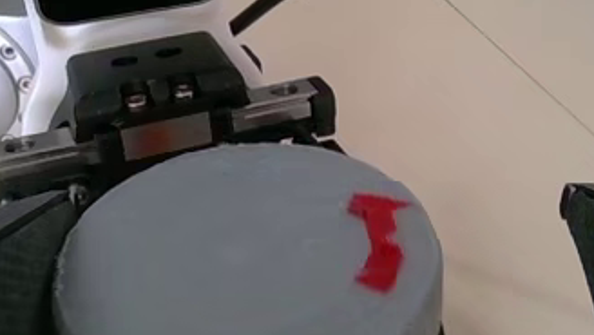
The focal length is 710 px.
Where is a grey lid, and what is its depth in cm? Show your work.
Pixel: (221, 328)
Endpoints: (57, 298), (440, 298)
Span in the image = 440 - 57 = 383 px
Physical span ≈ 4.5 cm
Distance from the camera = focal length × physical span / span in the image = 710 × 4.5 / 383 = 8.3 cm
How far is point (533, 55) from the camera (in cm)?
46.8
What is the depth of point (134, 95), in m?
0.149
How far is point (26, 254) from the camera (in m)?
0.081
